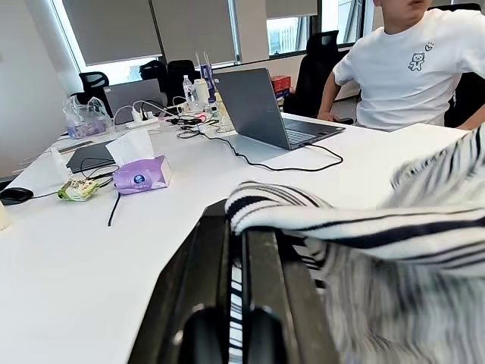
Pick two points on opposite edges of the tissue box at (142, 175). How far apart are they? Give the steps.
Real size ≈ 7.7 cm
Opposite edges: (139, 160), (145, 190)
Apparent size = √((145 - 139)² + (190 - 160)²) = 31 px
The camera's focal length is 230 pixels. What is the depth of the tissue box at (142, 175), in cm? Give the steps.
Distance from the camera = focal length · real size / apparent size = 230 · 7.7 / 31 = 57.1 cm
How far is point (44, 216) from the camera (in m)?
0.559
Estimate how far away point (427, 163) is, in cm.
17.3
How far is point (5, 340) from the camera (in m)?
0.282
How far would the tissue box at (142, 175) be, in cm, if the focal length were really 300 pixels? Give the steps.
Distance from the camera = focal length · real size / apparent size = 300 · 7.7 / 31 = 74.5 cm
